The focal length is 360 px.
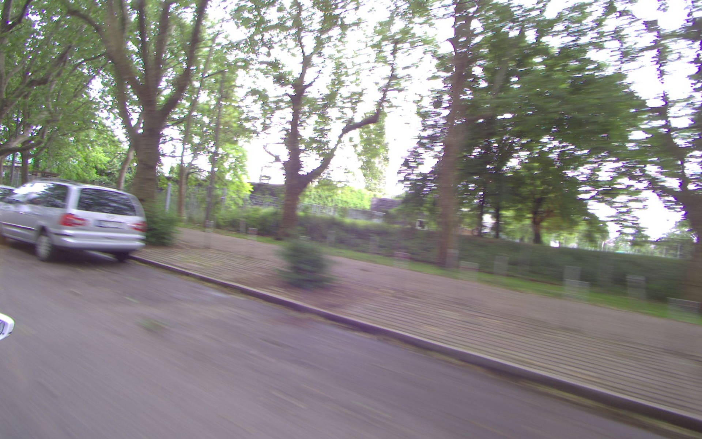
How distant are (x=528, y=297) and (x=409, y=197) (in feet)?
35.3

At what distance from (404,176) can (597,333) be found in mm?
17383

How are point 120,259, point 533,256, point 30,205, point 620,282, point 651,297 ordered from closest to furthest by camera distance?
point 30,205
point 120,259
point 651,297
point 620,282
point 533,256

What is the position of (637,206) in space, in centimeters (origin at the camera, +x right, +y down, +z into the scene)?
(1795, -140, 2275)

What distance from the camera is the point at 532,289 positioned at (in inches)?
446

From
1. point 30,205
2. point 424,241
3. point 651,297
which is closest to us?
point 30,205

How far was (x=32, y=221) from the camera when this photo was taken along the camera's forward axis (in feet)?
26.1

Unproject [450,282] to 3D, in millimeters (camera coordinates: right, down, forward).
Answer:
(3015, 1574, 11108)

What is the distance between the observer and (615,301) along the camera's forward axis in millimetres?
10740

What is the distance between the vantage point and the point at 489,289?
10.7 m

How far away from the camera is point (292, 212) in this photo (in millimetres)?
17692

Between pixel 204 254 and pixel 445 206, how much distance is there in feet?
28.1

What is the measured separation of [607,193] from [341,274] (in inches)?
837

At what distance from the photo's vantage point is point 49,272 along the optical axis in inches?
268

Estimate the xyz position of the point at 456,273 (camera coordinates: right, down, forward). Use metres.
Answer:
(3.76, 1.54, 13.07)

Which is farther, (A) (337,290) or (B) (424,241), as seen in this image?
(B) (424,241)

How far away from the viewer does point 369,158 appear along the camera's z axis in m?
23.9

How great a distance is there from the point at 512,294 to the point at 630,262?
8453 millimetres

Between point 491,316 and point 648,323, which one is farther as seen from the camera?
point 648,323

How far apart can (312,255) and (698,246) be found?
10.7m

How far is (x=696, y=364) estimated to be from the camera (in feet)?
19.0

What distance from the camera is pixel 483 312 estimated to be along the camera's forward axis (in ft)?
24.6
